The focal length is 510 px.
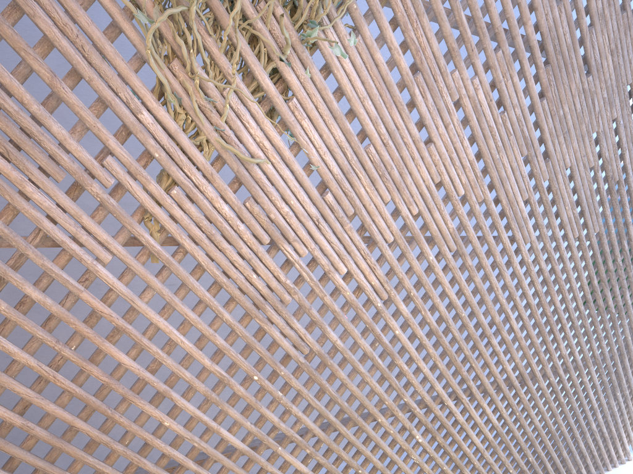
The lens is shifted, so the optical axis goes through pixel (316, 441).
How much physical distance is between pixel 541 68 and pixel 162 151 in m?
1.72

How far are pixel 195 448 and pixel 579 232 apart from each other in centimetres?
230

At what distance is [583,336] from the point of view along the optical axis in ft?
10.4

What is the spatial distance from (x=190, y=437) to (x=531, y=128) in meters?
1.97

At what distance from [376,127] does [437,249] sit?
2.09 m

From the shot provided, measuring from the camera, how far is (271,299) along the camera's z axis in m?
1.75

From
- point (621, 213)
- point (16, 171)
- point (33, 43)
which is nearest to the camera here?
point (16, 171)

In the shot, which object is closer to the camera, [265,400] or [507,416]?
[507,416]

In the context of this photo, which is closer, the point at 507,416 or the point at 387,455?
the point at 387,455

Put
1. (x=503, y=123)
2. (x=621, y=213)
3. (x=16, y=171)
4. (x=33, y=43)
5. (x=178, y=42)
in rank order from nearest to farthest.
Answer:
(x=16, y=171), (x=178, y=42), (x=503, y=123), (x=33, y=43), (x=621, y=213)

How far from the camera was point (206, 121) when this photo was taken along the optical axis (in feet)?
4.73

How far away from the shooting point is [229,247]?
1.61m

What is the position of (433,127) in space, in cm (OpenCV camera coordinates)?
(44, -117, 190)

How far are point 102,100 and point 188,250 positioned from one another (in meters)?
0.41

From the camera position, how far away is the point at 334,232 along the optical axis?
6.00ft

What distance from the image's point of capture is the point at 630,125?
2619 mm

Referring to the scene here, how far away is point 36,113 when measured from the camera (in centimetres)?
122

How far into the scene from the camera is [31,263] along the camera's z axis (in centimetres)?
255

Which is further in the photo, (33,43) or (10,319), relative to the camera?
(33,43)

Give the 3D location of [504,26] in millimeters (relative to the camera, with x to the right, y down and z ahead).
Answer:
(1232, -2728, 3339)

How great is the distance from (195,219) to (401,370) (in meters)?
1.10

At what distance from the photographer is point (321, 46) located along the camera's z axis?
157 centimetres

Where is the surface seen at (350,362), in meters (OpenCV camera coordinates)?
(0.14, -0.32, 2.07)
